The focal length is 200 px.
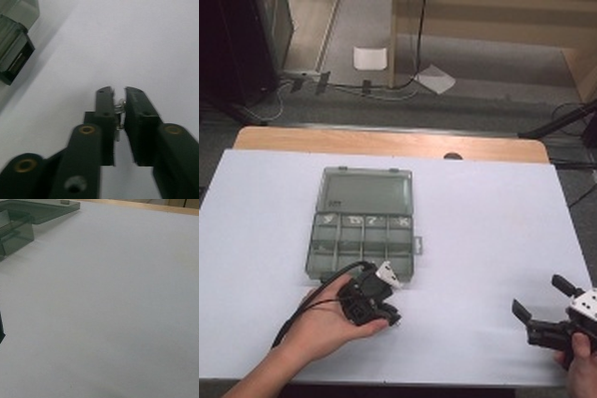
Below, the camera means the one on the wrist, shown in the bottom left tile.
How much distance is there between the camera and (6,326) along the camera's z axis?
189mm

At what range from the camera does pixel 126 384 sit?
0.146 m

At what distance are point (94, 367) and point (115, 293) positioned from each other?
90mm

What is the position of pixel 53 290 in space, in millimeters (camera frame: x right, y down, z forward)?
(-52, -9, 227)

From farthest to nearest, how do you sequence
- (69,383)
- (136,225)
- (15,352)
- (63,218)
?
1. (63,218)
2. (136,225)
3. (15,352)
4. (69,383)

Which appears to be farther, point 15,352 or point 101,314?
point 101,314

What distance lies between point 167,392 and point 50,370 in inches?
3.38

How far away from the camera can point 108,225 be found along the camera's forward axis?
359 millimetres

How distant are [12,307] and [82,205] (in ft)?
1.079

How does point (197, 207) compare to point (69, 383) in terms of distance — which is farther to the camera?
point (197, 207)

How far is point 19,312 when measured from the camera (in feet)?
0.662

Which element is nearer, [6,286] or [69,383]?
[69,383]

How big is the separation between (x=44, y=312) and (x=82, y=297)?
0.137 feet

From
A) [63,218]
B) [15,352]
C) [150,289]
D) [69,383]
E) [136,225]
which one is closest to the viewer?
[69,383]

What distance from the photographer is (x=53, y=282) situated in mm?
237

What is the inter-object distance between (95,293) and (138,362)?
0.298 feet

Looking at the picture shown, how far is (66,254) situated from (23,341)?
0.150 meters

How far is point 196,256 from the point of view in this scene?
0.892 feet

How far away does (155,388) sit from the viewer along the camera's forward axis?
14.4 centimetres

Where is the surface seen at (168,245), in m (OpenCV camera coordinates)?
(0.098, -0.076, 0.297)

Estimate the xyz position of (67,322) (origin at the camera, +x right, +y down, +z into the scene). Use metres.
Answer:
(-0.031, 0.023, 0.191)

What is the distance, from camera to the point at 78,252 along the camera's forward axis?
289 millimetres

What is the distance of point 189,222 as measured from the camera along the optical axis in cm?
35.5
